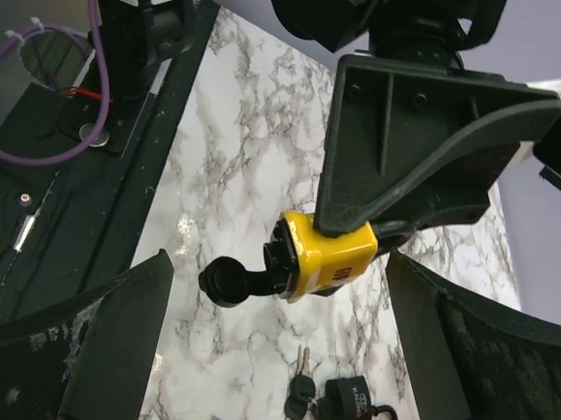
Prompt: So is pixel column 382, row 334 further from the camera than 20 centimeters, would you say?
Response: yes

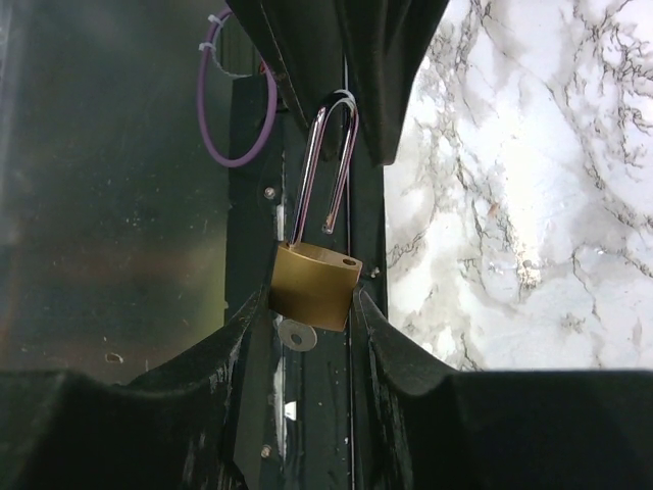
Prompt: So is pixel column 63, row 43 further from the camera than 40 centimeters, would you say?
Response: yes

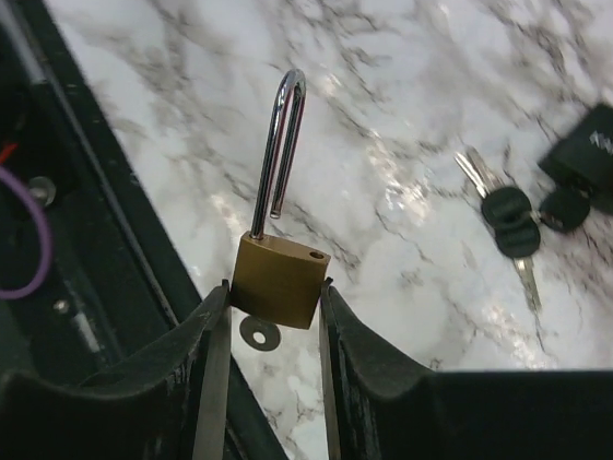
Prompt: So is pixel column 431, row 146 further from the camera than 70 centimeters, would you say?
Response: no

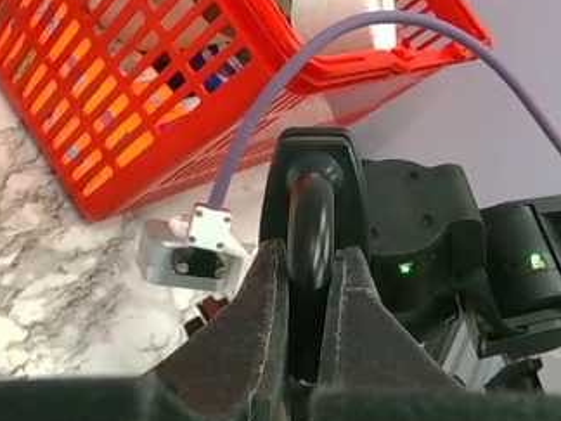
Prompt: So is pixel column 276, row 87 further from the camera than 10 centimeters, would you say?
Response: yes

